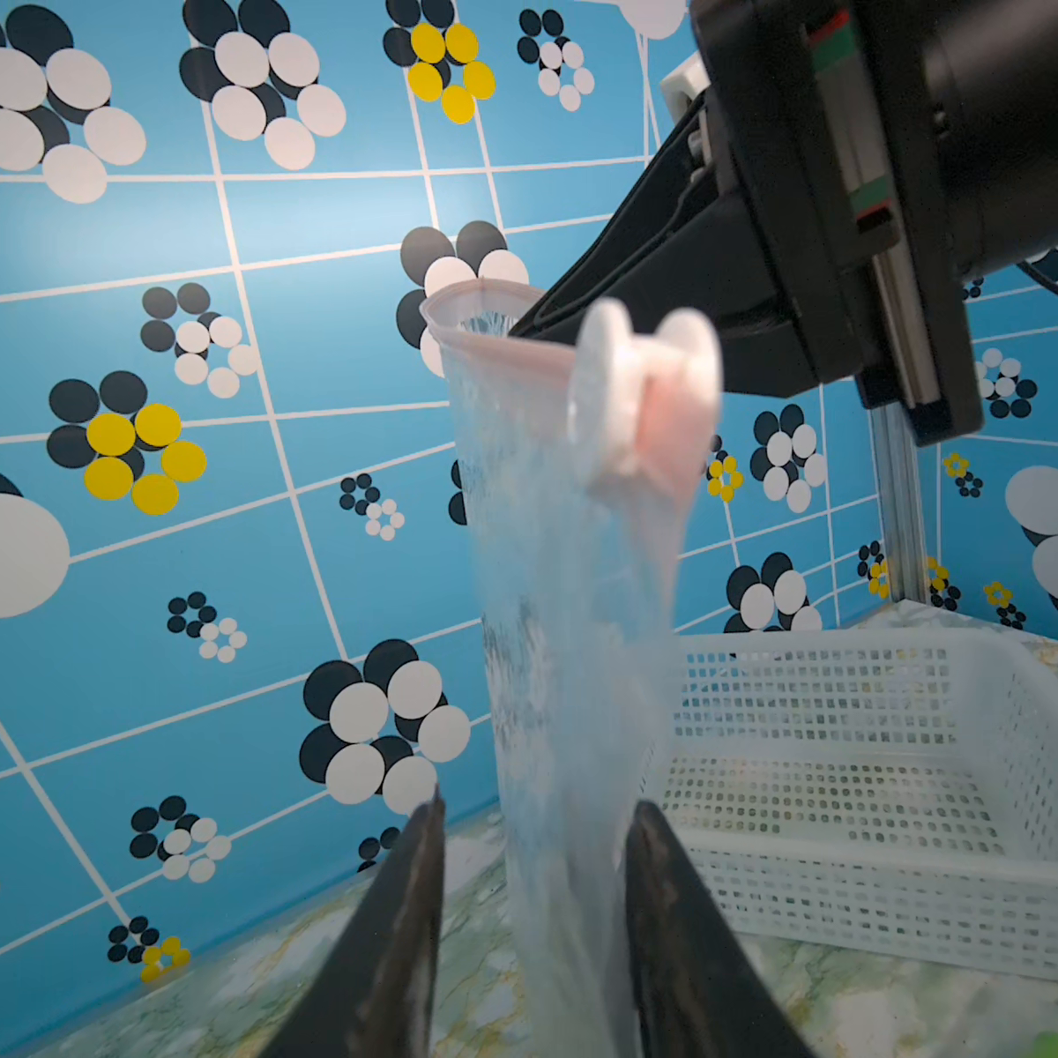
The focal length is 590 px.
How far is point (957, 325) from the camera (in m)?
0.113
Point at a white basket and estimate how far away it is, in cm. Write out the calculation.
Position in the image: (893, 791)
Endpoints: (887, 953), (938, 630)
Apparent size = √((938 - 887)² + (953 - 630)²) = 327 px
Physical size ≈ 26.3 cm
Depth = focal length · physical size / apparent size = 590 · 26.3 / 327 = 47.5 cm
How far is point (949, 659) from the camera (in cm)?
52.9
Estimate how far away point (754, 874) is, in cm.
38.7
